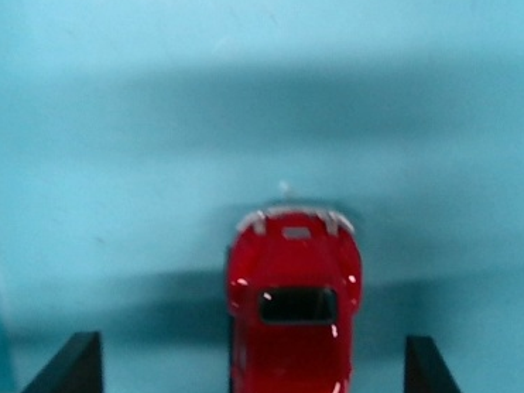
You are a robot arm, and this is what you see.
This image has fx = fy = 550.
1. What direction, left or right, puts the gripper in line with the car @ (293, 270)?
right
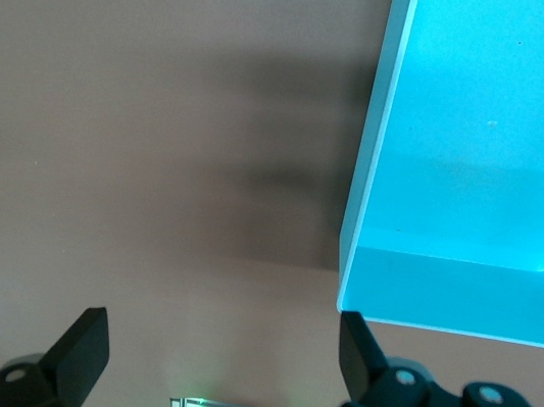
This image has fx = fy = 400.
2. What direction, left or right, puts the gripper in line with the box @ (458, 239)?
right
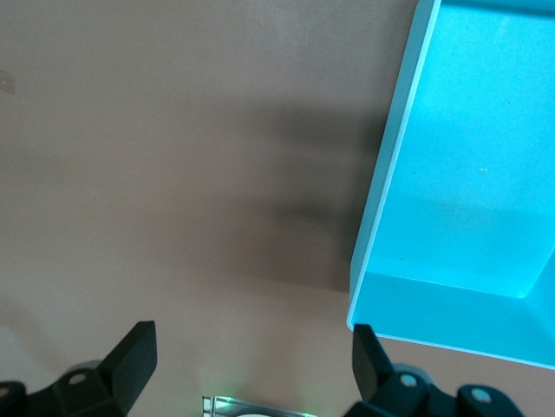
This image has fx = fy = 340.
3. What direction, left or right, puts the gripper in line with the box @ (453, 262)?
right
